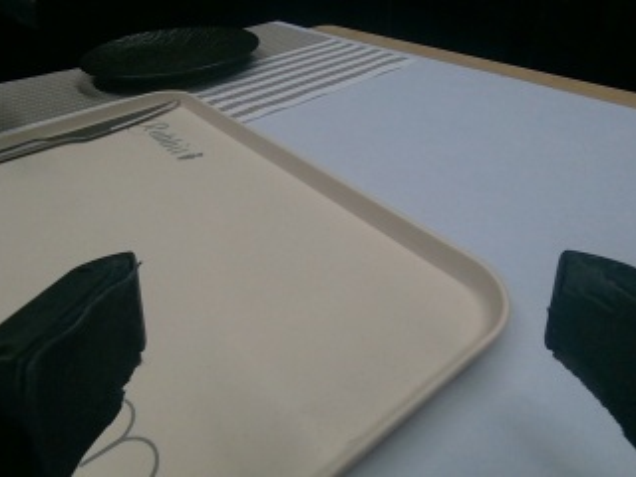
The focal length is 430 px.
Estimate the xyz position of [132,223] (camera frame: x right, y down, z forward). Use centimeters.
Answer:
(-11.6, -0.9, 26.7)

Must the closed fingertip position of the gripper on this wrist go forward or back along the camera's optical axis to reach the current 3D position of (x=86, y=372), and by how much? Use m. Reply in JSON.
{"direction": "back", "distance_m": 0.047}

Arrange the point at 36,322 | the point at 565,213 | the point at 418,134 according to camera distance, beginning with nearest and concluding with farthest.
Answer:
the point at 36,322, the point at 565,213, the point at 418,134

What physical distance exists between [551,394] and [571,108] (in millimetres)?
306

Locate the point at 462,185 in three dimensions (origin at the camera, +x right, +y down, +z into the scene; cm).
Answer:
(9.7, -3.5, 29.4)

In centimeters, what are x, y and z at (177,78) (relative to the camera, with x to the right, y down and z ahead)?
(-15.2, -17.4, 46.3)

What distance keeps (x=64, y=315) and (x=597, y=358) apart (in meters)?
0.089

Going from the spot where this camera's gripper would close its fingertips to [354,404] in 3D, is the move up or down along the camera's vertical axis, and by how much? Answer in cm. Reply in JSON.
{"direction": "down", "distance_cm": 5.8}

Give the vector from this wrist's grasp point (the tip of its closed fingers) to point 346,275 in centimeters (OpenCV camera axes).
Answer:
(0.9, 1.3, 11.2)

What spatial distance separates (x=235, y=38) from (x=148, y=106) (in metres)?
0.196

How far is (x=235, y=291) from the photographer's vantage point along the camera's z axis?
0.717 ft

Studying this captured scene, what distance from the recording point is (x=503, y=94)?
0.415 metres

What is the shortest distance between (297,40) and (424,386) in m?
0.533

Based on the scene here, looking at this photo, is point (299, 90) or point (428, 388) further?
point (299, 90)

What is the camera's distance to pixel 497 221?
26.2cm

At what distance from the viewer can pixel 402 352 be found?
0.187m

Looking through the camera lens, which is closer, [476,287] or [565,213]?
[476,287]

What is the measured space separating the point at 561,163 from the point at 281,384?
10.20 inches

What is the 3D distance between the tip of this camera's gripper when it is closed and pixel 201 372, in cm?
10.2

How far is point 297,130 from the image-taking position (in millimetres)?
370

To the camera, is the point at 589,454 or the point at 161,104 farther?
the point at 161,104

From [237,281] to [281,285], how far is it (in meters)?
0.023

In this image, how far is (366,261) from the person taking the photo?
0.232m

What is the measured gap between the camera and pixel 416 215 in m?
0.269

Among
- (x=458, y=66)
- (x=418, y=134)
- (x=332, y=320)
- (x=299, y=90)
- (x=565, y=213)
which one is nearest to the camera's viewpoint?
(x=332, y=320)

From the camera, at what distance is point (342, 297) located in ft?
0.700

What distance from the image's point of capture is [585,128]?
35.5cm
